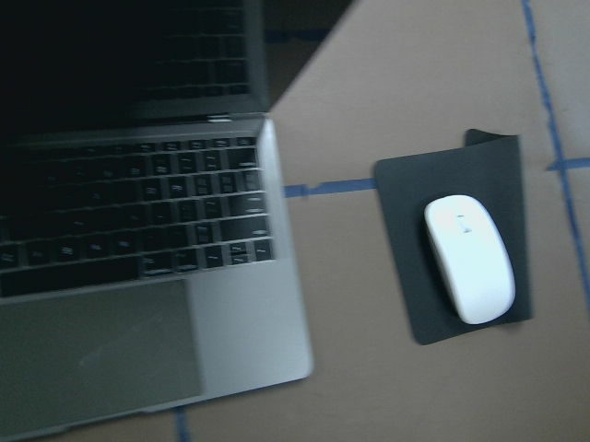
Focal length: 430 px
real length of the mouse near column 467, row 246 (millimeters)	110
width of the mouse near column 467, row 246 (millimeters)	61
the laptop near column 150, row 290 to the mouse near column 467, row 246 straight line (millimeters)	254
